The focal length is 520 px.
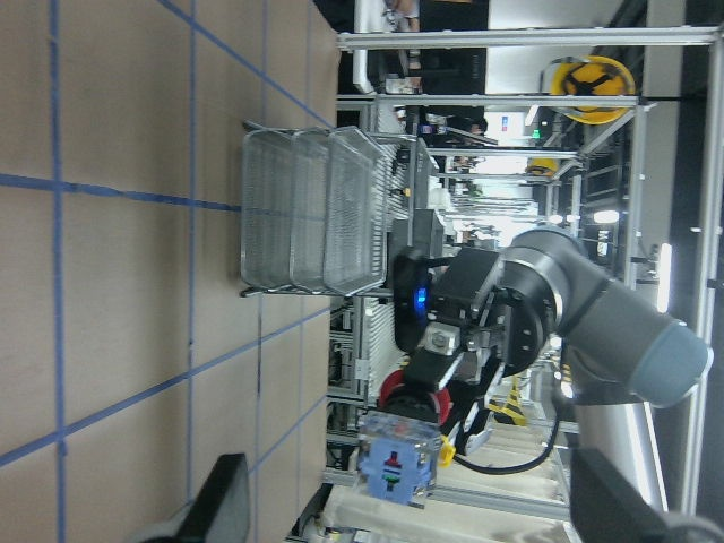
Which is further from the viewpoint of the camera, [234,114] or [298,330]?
[298,330]

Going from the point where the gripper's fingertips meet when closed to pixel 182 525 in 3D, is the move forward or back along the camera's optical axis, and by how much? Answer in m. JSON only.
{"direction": "back", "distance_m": 0.049}

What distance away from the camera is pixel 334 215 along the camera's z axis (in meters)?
0.870

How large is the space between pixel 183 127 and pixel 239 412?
493 millimetres

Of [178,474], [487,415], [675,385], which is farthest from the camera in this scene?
[178,474]

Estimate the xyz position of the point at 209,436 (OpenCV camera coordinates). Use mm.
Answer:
(-243, 255, 822)

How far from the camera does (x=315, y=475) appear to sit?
1415 mm

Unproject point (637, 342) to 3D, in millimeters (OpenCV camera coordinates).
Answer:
(235, 59, 452)

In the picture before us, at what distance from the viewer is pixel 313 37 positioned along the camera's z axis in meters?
1.164

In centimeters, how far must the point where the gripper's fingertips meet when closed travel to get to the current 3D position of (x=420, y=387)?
15.1

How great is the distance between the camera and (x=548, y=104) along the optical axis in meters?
1.679

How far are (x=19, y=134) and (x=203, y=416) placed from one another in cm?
48.5

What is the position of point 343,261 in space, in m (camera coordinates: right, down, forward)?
(-0.040, -0.021, 0.950)

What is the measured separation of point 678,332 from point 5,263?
0.578 metres

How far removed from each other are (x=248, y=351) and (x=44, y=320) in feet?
1.543

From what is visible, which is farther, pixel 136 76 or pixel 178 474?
pixel 178 474

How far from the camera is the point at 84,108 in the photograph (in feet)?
1.701

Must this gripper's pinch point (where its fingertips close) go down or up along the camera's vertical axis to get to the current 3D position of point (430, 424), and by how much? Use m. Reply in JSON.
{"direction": "down", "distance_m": 0.030}

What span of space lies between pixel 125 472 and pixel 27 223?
0.321m

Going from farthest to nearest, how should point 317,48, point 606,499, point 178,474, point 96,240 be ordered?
point 317,48 > point 178,474 > point 96,240 > point 606,499

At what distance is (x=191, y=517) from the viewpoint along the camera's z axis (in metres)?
0.112

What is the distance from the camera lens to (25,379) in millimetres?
472

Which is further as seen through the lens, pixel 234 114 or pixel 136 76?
pixel 234 114

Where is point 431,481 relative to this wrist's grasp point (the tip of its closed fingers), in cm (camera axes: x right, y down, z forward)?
(2.5, 6.1, 13.9)

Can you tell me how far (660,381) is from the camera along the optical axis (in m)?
0.452

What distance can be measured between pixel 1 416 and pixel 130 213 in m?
0.248

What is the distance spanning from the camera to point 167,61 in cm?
64.7
